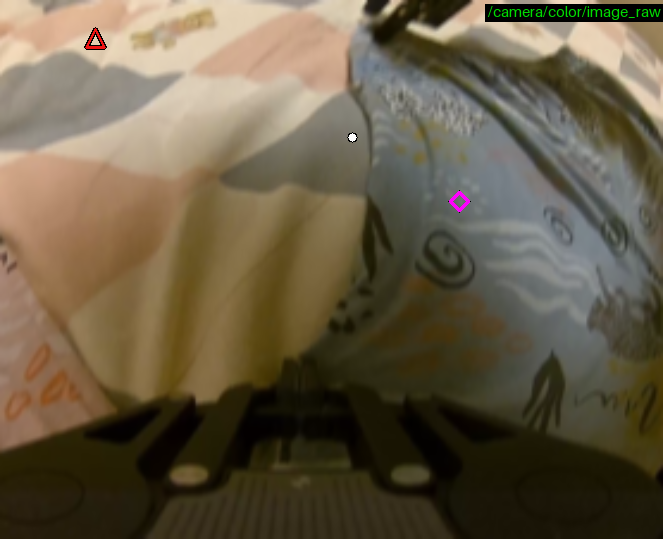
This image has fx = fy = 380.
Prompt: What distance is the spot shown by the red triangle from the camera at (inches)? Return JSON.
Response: {"estimate_in": 9.6}

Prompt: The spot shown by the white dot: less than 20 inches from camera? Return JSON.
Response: {"estimate": true}

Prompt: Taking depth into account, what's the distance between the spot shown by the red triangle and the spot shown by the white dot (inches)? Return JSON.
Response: {"estimate_in": 10.5}

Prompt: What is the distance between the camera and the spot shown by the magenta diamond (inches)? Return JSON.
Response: {"estimate_in": 8.1}

